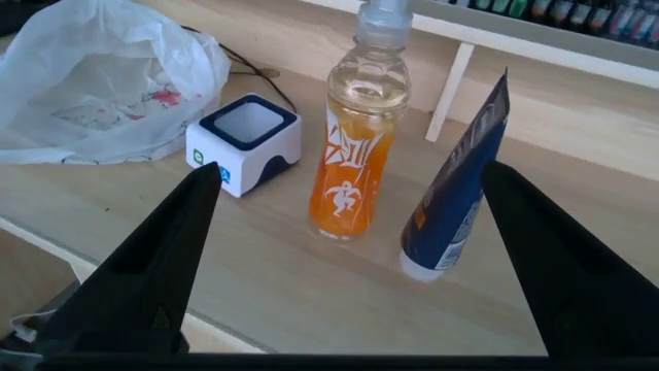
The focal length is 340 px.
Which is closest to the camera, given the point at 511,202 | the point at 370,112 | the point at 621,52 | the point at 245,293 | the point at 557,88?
the point at 511,202

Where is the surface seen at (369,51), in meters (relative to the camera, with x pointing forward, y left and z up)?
(0.240, -0.032, 0.097)

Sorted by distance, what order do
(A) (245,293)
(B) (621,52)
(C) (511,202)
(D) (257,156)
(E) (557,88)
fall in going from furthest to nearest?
(E) (557,88)
(B) (621,52)
(D) (257,156)
(A) (245,293)
(C) (511,202)

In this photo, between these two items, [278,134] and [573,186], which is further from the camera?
[573,186]

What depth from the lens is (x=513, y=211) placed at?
103 millimetres

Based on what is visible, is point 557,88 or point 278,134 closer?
point 278,134

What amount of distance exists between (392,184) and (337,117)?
196 mm

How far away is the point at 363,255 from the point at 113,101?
1.459 ft

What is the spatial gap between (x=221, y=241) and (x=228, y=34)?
0.523 metres

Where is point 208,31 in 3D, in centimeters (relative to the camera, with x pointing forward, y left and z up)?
(71.0, 24.4, 32.9)

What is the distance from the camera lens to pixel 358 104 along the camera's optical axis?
25.1cm

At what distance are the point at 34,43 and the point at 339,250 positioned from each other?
490 millimetres

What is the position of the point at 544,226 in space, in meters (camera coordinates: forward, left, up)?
(0.089, -0.059, -0.010)

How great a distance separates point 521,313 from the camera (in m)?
0.322

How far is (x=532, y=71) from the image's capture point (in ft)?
1.751

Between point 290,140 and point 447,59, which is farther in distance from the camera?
point 447,59

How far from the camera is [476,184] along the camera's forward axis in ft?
0.746

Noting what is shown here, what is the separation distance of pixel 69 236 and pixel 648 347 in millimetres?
405

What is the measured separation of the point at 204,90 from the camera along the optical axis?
0.514 meters

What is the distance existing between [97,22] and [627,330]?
2.173 ft

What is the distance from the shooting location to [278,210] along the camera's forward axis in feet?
1.254

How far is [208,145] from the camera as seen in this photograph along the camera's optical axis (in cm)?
37.4

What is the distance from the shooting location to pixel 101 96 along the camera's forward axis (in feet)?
1.701
